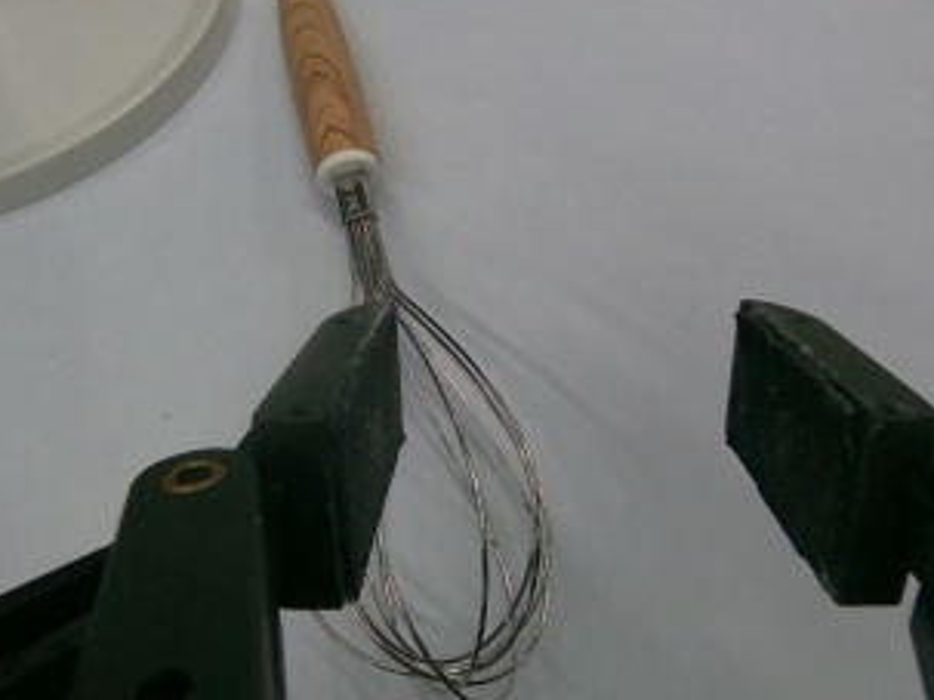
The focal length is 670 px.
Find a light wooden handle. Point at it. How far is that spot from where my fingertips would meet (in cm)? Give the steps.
Where the fingertips would meet: at (582, 368), depth ≈ 11.2 cm
Light wooden handle: at (337, 134), depth ≈ 21.0 cm
Ahead = object depth − fingertip depth = 21.0 − 11.2 = 9.8 cm
Right of the fingertips ≈ -6.9 cm
Down from the fingertips ≈ -6.8 cm
Straight-line distance = √(ahead² + right² + down²) = √(9.8² + (-6.9)² + (-6.8)²) = 13.8 cm
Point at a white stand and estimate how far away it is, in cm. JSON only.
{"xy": [29, 81], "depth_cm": 23.8}
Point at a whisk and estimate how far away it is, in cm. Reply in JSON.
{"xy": [473, 427], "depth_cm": 18.8}
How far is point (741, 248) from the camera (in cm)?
21.5
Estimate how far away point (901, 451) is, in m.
0.071
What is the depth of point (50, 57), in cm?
24.4
